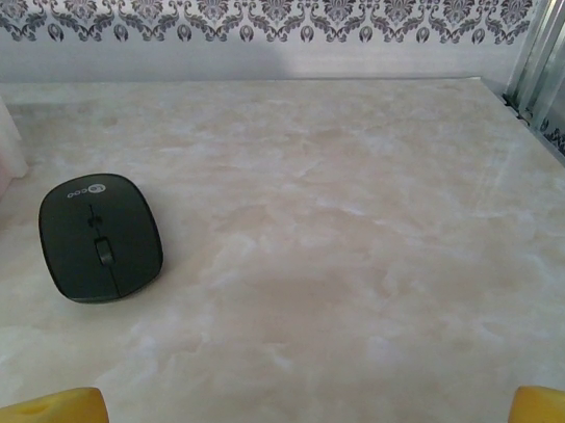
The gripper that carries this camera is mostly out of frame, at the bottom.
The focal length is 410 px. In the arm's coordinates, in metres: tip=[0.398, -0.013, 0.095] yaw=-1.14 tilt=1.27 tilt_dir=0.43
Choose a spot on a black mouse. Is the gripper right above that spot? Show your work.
Black mouse: at (98, 231)
Going straight down, the gripper lands: below the image
Error right in the image ≈ -0.110 m
Error up in the image ≈ 0.121 m
Image right, in the arm's axes = (cos(yaw), sin(yaw)) = (cos(-1.14), sin(-1.14)) = (0.418, -0.909)
Image up, in the arm's axes = (-sin(yaw), cos(yaw)) = (0.909, 0.418)
Move = error right · image right + error up · image up = -0.110 · (0.418, -0.909) + 0.121 · (0.909, 0.418) = (0.064, 0.151) m
Goal = tip + move = (0.398, -0.013) + (0.064, 0.151) = (0.462, 0.138) m
Length of the move = √(0.064² + 0.151²) = 0.164 m
Lined up (within 0.02 m)? 0.164 ≥ 0.02, so no
